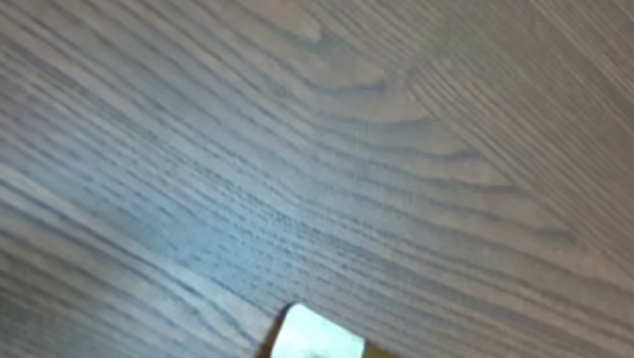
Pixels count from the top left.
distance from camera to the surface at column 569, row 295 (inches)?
I'd estimate 14.2 in.
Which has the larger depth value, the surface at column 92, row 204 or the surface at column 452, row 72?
The surface at column 452, row 72 sits farther back.
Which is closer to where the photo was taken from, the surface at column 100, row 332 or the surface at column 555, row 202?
The surface at column 100, row 332.
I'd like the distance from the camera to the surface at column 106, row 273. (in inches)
Maybe 10.1 in.
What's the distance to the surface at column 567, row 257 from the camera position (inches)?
It's roughly 14.2 in from the lens.
